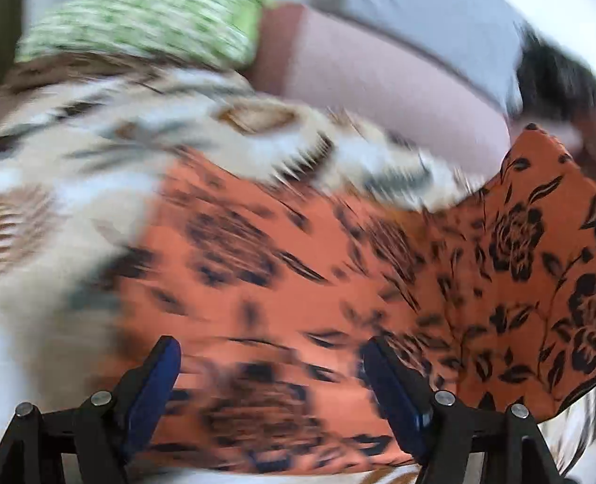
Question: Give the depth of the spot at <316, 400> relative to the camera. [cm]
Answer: 16.5 centimeters

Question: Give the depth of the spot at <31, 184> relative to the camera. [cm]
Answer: 21.2 centimeters

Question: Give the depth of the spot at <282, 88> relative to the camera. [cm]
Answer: 54.8 centimeters

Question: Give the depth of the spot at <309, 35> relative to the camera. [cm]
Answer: 50.3 centimeters

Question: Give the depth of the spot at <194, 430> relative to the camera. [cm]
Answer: 13.0 centimeters

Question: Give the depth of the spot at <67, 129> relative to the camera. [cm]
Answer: 28.6 centimeters

